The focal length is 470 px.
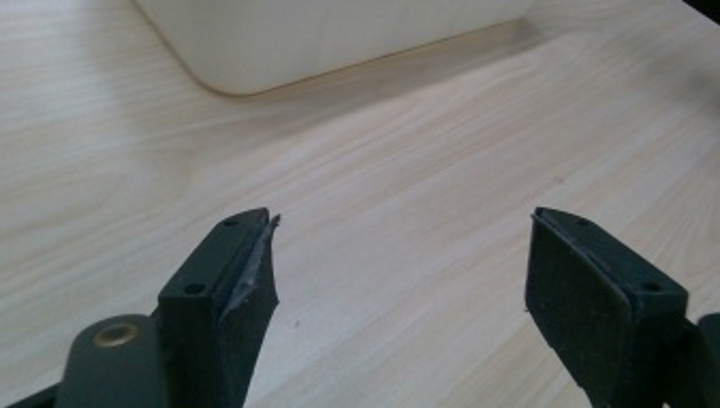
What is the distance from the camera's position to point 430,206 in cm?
22.9

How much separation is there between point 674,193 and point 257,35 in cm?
26.8

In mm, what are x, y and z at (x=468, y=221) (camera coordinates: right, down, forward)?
(54, 9, 230)

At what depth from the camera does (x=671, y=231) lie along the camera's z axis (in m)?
0.269

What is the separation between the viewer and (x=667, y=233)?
26.7 centimetres

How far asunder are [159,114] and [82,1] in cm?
9.3

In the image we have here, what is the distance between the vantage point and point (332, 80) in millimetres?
266

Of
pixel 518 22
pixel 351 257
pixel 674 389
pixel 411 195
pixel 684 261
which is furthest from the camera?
pixel 518 22

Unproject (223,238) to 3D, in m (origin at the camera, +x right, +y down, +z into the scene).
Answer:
(-0.025, 0.006, 0.086)

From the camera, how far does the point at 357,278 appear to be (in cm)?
19.4

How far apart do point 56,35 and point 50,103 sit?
49 millimetres

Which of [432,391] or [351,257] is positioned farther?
[351,257]

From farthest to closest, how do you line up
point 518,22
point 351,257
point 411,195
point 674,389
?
point 518,22, point 411,195, point 351,257, point 674,389

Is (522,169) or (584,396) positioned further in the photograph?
(522,169)

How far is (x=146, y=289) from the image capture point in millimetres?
167

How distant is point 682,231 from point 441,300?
17.3 cm

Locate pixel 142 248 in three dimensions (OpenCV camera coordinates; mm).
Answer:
(-83, 17, 176)

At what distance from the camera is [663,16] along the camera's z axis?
47.8cm

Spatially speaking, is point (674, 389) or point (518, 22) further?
point (518, 22)

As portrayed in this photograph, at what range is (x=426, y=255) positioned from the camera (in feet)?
0.691

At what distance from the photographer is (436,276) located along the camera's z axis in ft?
0.673

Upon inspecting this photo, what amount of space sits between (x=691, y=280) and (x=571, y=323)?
0.218 meters

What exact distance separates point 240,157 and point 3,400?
0.124 m
